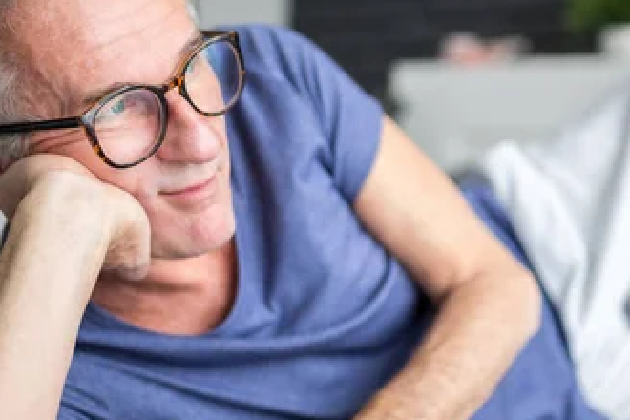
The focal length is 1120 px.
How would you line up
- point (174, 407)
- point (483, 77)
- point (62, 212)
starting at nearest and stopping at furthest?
point (62, 212)
point (174, 407)
point (483, 77)

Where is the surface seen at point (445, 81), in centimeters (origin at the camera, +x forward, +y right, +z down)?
(363, 43, -42)

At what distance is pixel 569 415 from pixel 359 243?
401 mm

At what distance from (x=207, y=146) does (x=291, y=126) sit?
9.2 inches

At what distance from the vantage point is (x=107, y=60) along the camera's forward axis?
3.60ft

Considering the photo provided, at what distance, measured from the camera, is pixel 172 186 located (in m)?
1.16

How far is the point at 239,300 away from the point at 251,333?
42mm

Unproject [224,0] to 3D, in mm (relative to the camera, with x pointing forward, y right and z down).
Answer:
(4251, -338, -784)

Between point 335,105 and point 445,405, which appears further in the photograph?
point 335,105

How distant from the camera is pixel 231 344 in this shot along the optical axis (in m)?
1.27

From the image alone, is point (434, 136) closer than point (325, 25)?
Yes

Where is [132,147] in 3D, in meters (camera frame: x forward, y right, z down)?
(1.13, -0.18, -0.06)

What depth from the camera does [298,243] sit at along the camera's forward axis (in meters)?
1.32

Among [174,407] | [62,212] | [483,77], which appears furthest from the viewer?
[483,77]

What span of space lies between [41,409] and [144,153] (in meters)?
0.29

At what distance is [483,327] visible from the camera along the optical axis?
1.28m

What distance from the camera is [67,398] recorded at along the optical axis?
1.25 m

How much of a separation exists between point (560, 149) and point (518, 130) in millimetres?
1786

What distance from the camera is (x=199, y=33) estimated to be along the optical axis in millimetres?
1174

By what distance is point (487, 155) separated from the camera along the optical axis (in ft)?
5.90

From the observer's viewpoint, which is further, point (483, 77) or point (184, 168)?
point (483, 77)

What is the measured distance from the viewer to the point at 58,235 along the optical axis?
102 cm

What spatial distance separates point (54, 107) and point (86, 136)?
46 mm
